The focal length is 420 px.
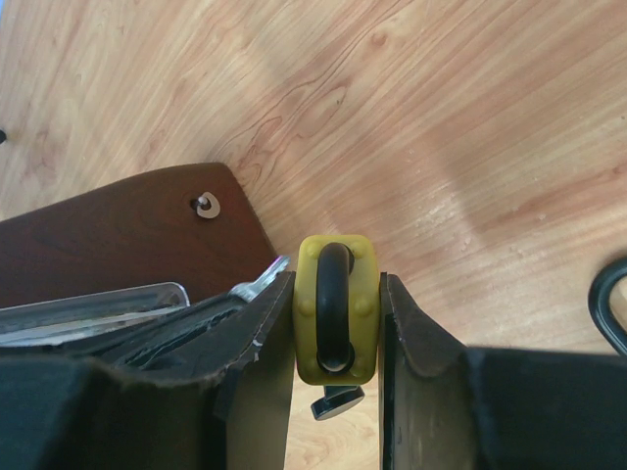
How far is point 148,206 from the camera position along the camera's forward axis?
26.7 centimetres

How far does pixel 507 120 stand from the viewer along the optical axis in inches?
7.16

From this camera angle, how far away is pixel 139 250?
9.90 inches

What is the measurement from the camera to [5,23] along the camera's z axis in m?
0.492

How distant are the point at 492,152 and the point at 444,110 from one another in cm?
3.1

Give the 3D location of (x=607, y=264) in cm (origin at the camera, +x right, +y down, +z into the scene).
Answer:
(12.3, 1.2, 16.4)

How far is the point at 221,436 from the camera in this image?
72mm

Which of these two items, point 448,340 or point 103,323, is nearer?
point 448,340

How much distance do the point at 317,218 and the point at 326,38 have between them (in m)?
0.105

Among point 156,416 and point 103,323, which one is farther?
point 103,323

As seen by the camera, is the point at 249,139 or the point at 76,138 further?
the point at 76,138

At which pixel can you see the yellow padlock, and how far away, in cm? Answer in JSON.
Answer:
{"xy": [335, 313], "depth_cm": 12.0}

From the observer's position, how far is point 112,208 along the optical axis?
0.836 ft

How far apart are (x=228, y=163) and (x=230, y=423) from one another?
0.819 feet

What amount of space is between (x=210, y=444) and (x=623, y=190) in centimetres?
17.7

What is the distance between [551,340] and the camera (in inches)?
7.47

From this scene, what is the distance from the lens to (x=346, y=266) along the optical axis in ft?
0.408

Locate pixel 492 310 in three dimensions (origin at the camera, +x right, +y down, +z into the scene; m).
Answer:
(0.091, 0.038, 0.206)
